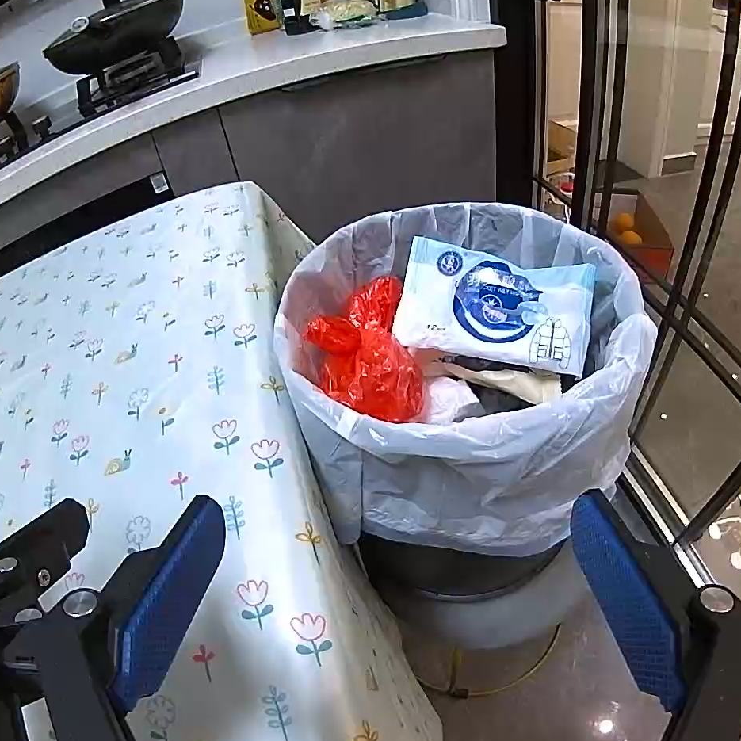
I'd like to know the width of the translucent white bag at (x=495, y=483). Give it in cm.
Looks like 20 cm.

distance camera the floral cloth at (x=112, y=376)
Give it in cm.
The floral cloth at (x=112, y=376) sits about 30 cm away.

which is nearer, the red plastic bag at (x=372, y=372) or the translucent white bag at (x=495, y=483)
Going with the translucent white bag.

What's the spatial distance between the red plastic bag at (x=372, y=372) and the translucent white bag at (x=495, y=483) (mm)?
Just about 103 mm.

